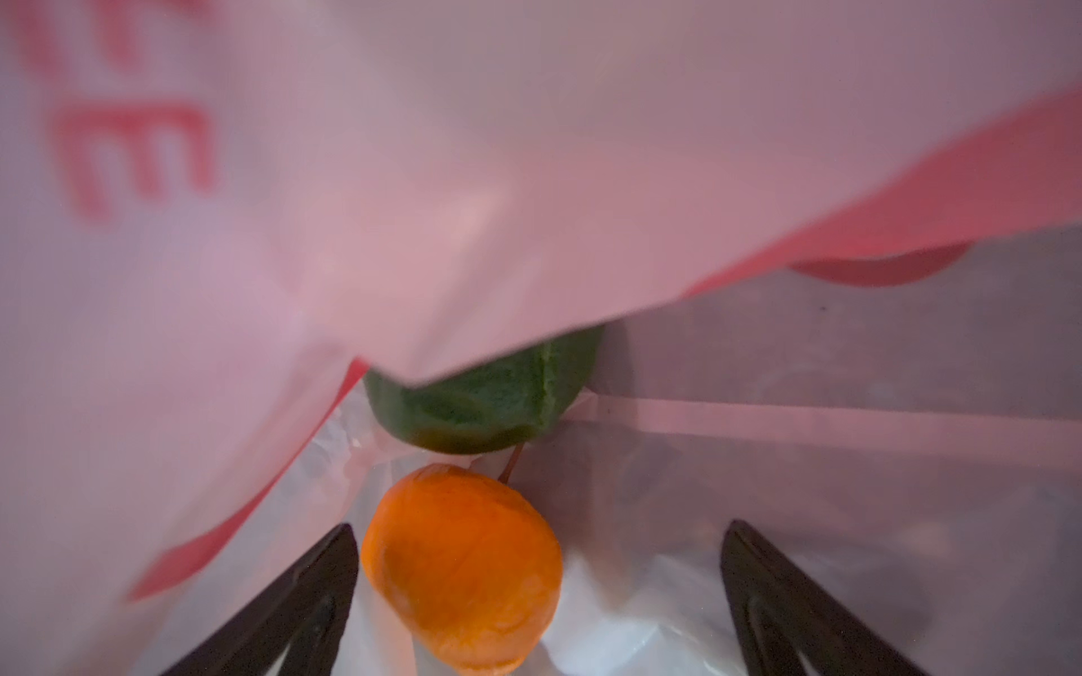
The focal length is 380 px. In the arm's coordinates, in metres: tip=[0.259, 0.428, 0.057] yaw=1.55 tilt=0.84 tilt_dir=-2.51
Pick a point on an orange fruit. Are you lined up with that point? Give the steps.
Orange fruit: at (462, 574)
Spot straight below the gripper: (597, 506)
Gap right in the image ≈ -0.019 m
Gap up in the image ≈ -0.009 m
Image right, in the arm's axes = (cos(yaw), sin(yaw)) = (cos(1.55), sin(1.55)) = (0.021, 1.000)
Image up, in the arm's axes = (-sin(yaw), cos(yaw)) = (-1.000, 0.021)
Move = gap right * image right + gap up * image up = -0.019 * (0.021, 1.000) + (-0.009) * (-1.000, 0.021) = (0.009, -0.019) m
Goal = tip + move = (0.259, 0.428) + (0.009, -0.019) = (0.268, 0.409) m
Length of the move = sqrt(0.009^2 + (-0.019)^2) = 0.021 m
Lined up (within 0.02 m)? 0.021 >= 0.02, so no
